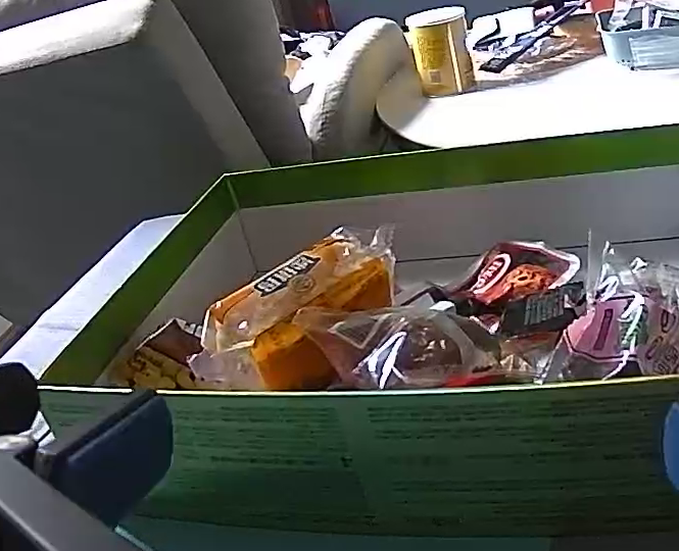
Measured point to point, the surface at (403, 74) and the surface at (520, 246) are 88.2 cm apart.
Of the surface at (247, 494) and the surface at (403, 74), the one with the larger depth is the surface at (403, 74).
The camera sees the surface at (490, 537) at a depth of 25.2 cm.
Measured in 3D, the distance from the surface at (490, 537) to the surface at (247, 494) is 8.9 cm.
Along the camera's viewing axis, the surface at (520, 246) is 38.2 cm out.
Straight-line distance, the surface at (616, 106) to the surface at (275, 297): 68.9 cm.
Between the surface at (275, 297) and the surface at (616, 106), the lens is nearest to the surface at (275, 297).
